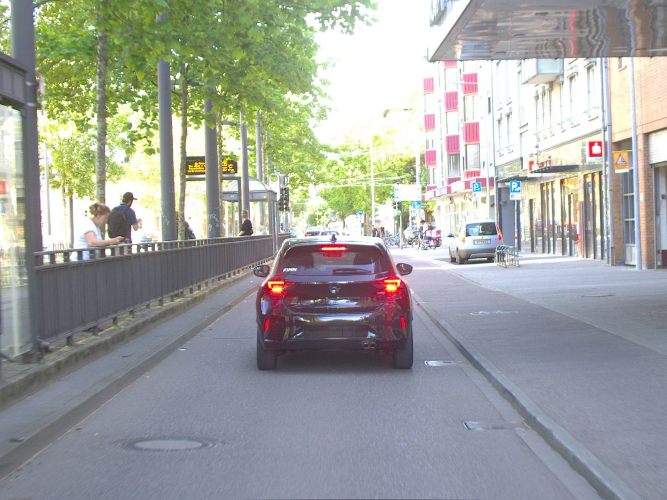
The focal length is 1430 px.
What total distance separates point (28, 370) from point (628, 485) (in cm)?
611

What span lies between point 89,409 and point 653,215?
31.7 m

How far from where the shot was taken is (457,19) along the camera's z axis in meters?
23.0

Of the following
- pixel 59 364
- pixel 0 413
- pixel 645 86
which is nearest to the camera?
pixel 0 413

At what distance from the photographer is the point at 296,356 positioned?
14515 mm

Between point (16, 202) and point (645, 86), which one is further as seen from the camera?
point (645, 86)

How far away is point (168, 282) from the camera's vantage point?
20.8m

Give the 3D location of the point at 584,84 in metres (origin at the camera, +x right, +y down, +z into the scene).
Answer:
(9.21, -6.04, 52.31)

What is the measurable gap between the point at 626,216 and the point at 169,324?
1112 inches

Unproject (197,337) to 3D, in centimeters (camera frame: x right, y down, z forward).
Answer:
(-180, 116, 1899)

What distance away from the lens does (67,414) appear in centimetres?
1121

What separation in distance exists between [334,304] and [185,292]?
879 cm

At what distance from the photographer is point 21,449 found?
31.5 ft

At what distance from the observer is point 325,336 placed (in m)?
14.4

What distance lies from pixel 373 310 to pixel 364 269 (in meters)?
0.59

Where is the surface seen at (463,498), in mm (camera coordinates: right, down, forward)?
(765, 1458, 8419)

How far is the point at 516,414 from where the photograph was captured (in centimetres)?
1221

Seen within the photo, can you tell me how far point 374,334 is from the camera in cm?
1445

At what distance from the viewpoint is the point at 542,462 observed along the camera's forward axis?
9755 mm

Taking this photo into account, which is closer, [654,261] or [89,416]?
[89,416]

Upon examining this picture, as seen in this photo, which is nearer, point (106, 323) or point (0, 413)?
point (0, 413)

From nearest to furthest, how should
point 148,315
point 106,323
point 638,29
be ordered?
point 106,323 < point 148,315 < point 638,29

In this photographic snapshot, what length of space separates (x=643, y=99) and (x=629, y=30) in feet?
69.3
